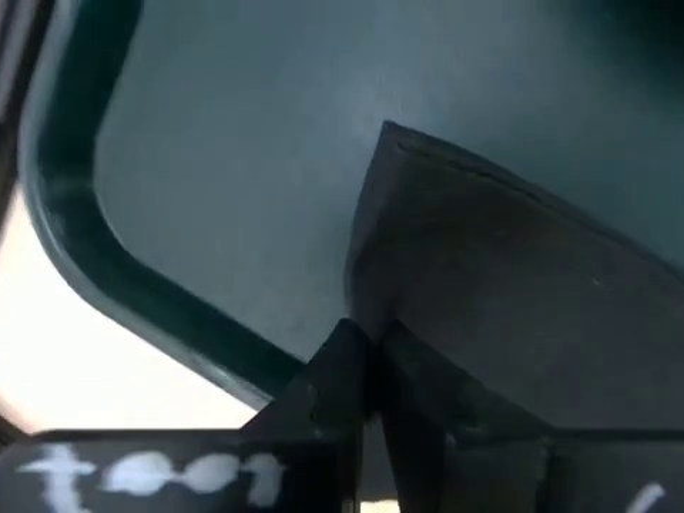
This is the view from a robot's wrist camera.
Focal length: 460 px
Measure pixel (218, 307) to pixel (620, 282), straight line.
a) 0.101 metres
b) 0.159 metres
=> b
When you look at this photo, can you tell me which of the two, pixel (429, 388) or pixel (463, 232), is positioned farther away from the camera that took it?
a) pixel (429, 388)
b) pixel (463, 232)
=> b
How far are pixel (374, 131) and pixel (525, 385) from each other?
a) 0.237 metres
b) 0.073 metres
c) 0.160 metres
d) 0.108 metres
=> d
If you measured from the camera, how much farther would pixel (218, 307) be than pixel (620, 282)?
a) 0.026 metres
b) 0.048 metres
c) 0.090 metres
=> b
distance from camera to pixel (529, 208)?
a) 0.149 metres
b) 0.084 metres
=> a
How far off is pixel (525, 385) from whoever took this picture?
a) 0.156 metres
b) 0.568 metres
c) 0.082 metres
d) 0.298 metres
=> a
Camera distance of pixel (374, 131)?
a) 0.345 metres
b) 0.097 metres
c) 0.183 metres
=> c
